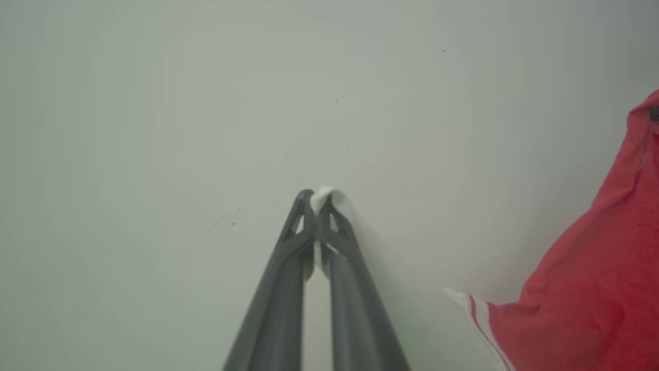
In this photo, does the plain pale wall @ column 197, row 97 lie less than 700 millimeters from the point the shot was taken from? Yes.
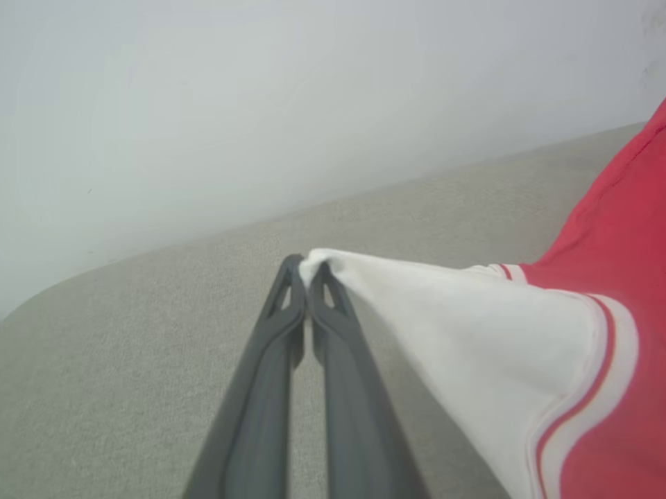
In this photo, does point column 208, row 150 lie less than 300 millimeters from the point the shot was taken from? No.
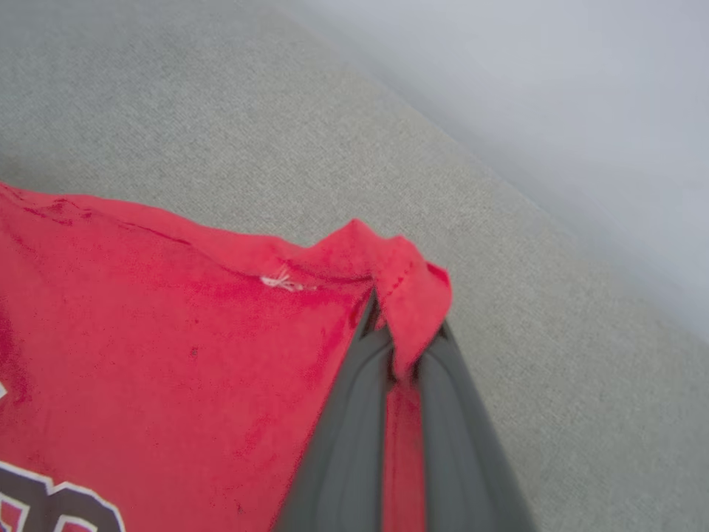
In this photo, does point column 621, row 366 lie less than 200 millimeters from the point the shot was taken from? No.
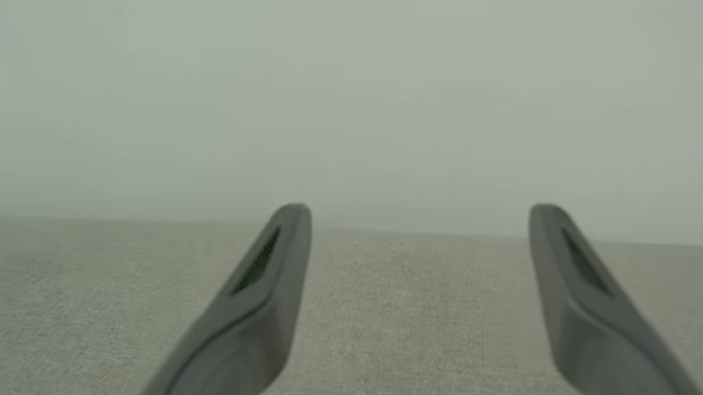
In this photo, does point column 667, row 128 lie less than 290 millimeters from the point the shot was taken from? No.
